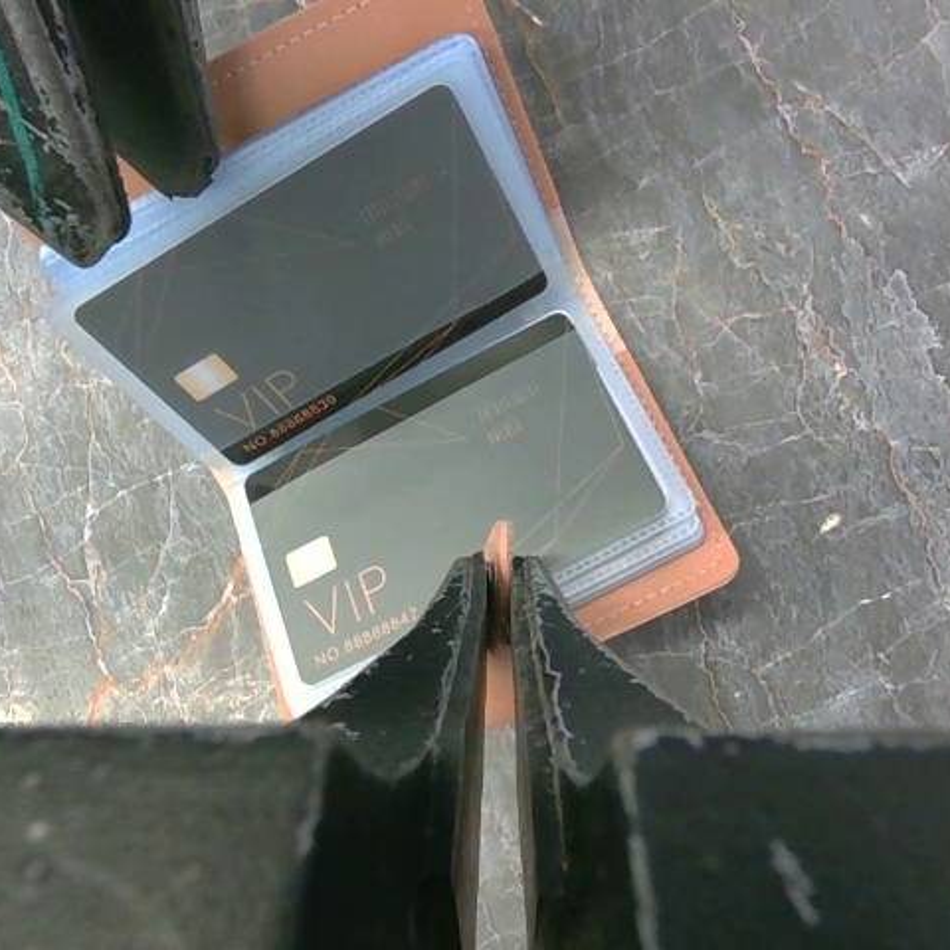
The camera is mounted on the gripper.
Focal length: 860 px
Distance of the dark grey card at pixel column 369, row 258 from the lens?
The camera is 0.174 m from the dark grey card at pixel column 369, row 258.

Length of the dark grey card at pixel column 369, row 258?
About 0.083 m.

